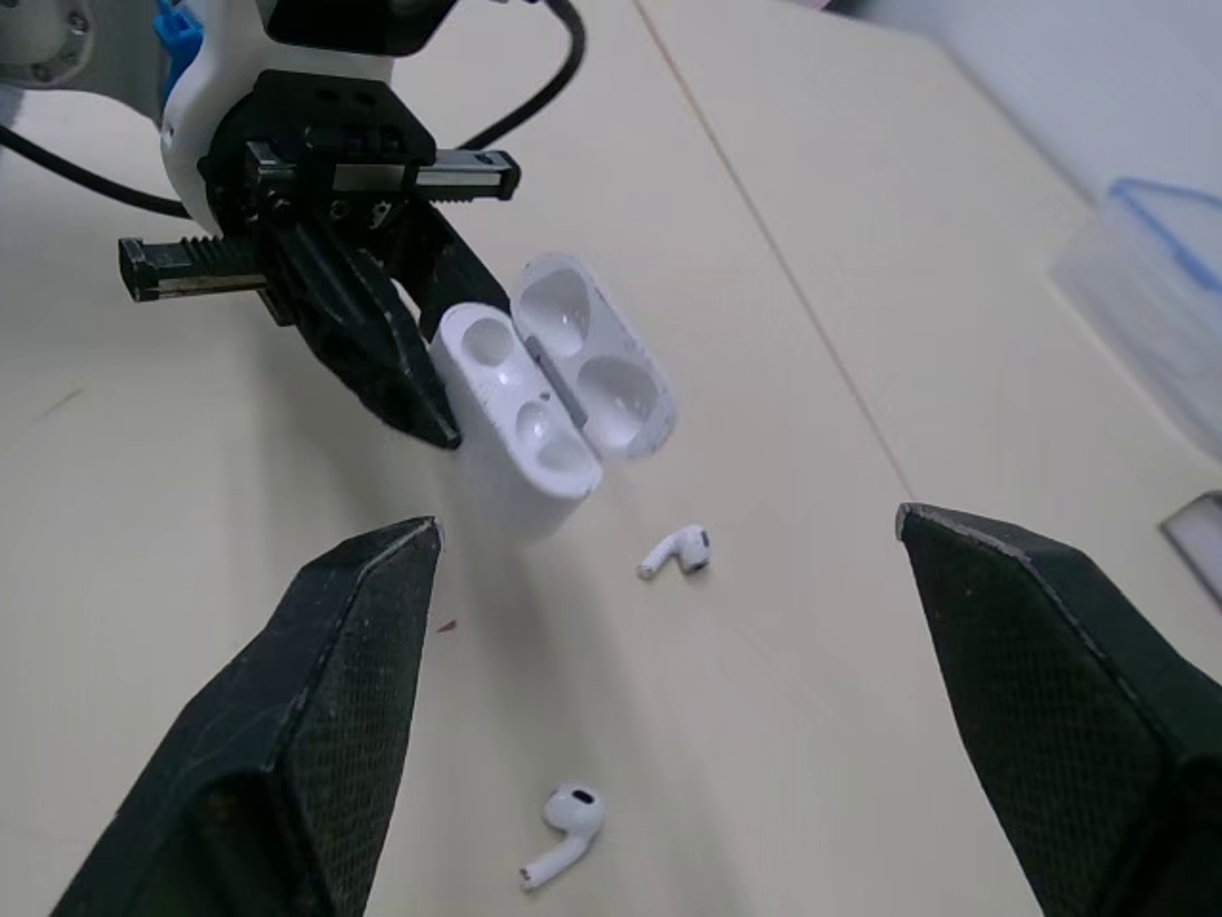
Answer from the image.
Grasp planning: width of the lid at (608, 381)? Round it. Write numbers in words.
Two centimetres

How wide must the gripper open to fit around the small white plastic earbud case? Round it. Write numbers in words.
Five centimetres

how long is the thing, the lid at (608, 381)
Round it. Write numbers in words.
Five centimetres

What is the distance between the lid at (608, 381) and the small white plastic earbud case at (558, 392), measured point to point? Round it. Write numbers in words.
One centimetre

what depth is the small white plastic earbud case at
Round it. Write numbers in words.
Sixteen centimetres

